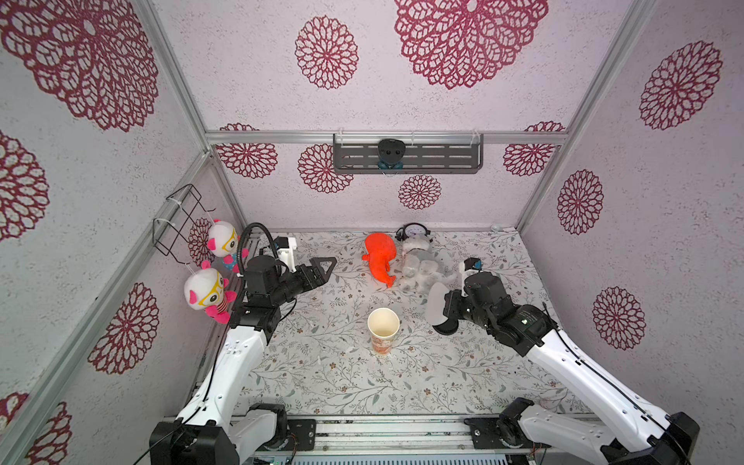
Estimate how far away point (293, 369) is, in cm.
86.6
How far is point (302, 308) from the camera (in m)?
1.00
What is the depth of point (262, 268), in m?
0.58
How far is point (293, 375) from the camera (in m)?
0.86
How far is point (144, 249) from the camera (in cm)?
67.5
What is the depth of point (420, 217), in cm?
124.2
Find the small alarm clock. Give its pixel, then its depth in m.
(409, 229), 1.216 m
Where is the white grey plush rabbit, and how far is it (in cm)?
(421, 271), 96.9 cm
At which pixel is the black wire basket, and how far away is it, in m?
(173, 231), 0.769 m
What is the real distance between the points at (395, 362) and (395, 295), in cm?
24.3
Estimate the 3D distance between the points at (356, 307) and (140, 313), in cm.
59.8
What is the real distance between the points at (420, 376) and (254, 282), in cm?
56.1
